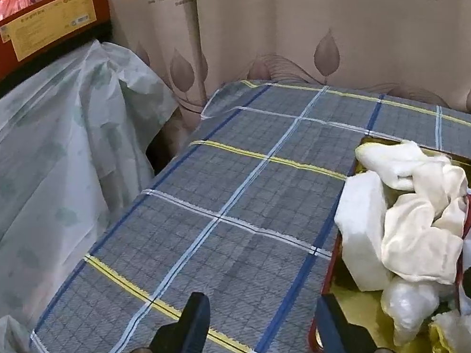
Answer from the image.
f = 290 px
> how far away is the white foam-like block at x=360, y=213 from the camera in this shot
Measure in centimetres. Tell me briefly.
The white foam-like block at x=360, y=213 is at a depth of 19.5 centimetres.
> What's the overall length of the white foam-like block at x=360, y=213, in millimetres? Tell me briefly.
At full length, the white foam-like block at x=360, y=213 measures close to 91 millimetres.
